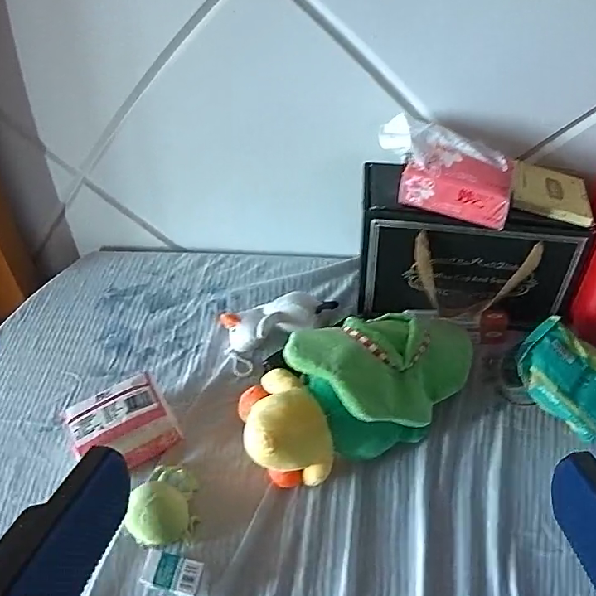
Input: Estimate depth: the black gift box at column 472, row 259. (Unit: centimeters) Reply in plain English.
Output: Relative to the camera, the black gift box at column 472, row 259 sits at a depth of 59.4 centimeters.
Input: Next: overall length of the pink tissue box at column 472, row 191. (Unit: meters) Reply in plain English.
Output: Measured along its longest side, the pink tissue box at column 472, row 191 is about 0.119 meters.
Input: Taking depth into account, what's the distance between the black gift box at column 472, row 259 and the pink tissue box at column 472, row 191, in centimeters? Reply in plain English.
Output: The black gift box at column 472, row 259 and the pink tissue box at column 472, row 191 sit about 10.4 centimeters from each other.
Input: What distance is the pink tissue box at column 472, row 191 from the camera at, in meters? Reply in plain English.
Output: Along the camera's viewing axis, the pink tissue box at column 472, row 191 is 0.514 meters out.
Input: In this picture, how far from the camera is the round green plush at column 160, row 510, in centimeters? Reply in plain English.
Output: The range from the camera to the round green plush at column 160, row 510 is 45.5 centimeters.
